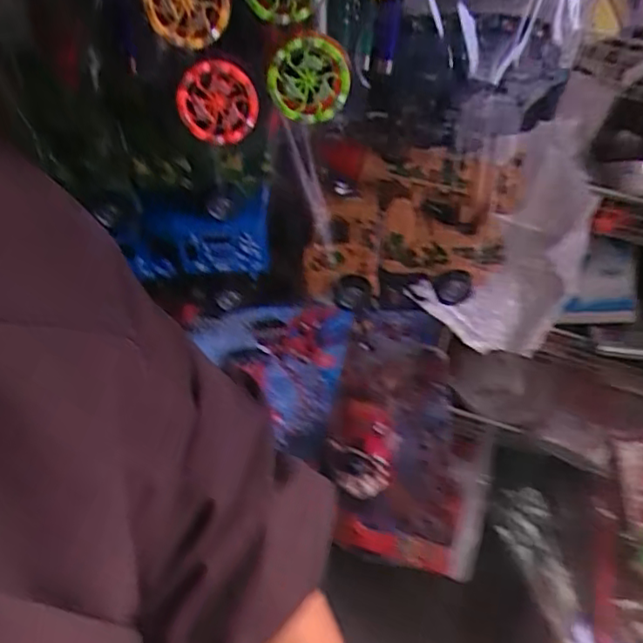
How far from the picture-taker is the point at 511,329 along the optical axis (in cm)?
55.6

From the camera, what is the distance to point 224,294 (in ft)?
1.543

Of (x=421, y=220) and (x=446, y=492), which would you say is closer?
(x=421, y=220)

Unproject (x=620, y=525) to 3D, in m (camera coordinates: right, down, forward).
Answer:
(0.299, 0.204, 0.634)

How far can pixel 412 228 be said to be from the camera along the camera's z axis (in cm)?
44.1

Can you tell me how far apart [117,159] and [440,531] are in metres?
0.499

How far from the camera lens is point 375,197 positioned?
42.8cm

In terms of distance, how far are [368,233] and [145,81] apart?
0.553 feet

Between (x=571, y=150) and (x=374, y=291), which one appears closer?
(x=374, y=291)

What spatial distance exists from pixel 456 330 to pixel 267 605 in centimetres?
29.8

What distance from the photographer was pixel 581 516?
0.636 metres

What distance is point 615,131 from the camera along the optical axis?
57.0cm

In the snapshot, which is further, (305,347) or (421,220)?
(305,347)

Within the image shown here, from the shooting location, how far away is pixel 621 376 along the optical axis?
0.662 m

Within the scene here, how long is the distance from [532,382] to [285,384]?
0.970 ft

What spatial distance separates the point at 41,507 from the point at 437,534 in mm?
561

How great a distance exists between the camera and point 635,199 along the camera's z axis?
527 mm

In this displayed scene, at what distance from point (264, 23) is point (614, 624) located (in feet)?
1.807

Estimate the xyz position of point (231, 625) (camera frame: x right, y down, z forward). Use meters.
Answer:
(-0.047, 0.159, 0.333)

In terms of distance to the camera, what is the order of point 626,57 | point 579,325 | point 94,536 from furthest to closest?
1. point 579,325
2. point 626,57
3. point 94,536

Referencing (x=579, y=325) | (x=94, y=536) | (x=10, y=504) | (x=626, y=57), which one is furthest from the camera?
(x=579, y=325)

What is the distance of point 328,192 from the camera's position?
43.0 centimetres

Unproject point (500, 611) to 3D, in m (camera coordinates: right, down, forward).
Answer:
(0.206, 0.333, 0.731)
